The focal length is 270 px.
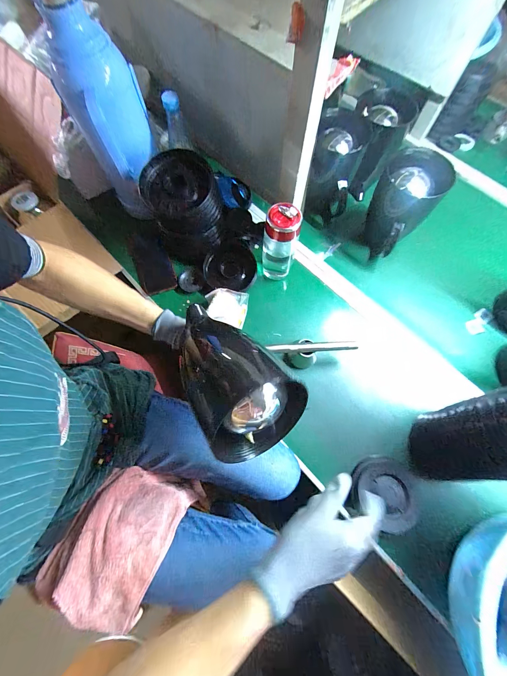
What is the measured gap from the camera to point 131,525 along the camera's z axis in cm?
40.8

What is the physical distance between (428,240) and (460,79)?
0.475m

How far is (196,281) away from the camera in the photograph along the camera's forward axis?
0.622m

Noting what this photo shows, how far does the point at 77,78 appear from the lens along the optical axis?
16.92 inches

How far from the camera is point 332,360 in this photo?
0.587 metres

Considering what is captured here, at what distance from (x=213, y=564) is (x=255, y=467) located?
0.493ft

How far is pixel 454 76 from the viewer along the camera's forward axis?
737mm

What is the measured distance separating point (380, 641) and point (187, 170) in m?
0.961

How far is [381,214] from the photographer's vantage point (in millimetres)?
610

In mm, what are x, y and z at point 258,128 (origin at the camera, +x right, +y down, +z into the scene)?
(12, -506, 651)

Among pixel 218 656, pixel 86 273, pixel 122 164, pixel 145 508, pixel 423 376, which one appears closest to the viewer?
pixel 218 656

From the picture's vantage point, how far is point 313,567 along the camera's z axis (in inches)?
11.54

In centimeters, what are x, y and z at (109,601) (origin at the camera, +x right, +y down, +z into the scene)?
(-19.1, 35.0, 35.8)

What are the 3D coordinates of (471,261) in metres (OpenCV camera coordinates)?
(0.598, -0.211, 0.739)

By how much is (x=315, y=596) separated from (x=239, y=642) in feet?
1.467

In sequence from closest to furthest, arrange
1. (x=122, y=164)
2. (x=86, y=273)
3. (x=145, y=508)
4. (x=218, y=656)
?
1. (x=218, y=656)
2. (x=86, y=273)
3. (x=145, y=508)
4. (x=122, y=164)

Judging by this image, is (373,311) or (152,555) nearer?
(152,555)

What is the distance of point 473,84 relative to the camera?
768mm

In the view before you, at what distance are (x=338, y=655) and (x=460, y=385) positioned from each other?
588 millimetres

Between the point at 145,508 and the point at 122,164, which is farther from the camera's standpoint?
the point at 122,164

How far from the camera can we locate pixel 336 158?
60.6 centimetres

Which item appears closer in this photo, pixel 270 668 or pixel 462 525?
pixel 462 525

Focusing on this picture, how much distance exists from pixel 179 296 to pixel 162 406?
0.833ft
